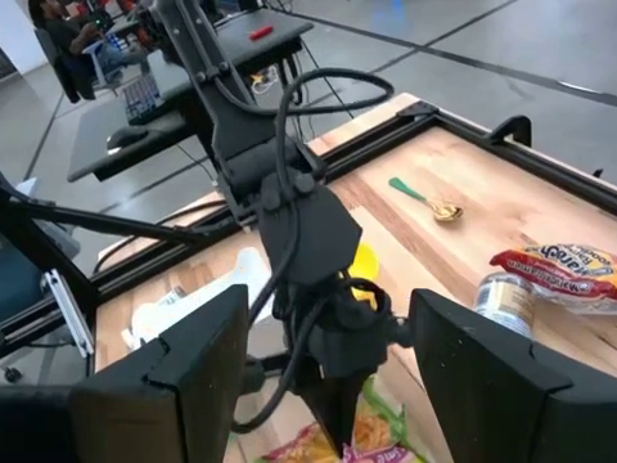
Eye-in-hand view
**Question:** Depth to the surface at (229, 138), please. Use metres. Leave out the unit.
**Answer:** 0.356

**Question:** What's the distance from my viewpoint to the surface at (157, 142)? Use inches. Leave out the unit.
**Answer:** 45.0

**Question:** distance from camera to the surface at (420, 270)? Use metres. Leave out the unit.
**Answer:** 0.569

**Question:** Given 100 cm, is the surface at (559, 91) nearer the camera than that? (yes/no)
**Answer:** no

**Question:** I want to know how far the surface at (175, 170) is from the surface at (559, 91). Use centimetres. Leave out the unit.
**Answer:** 244.9

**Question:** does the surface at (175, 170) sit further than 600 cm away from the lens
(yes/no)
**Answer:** no

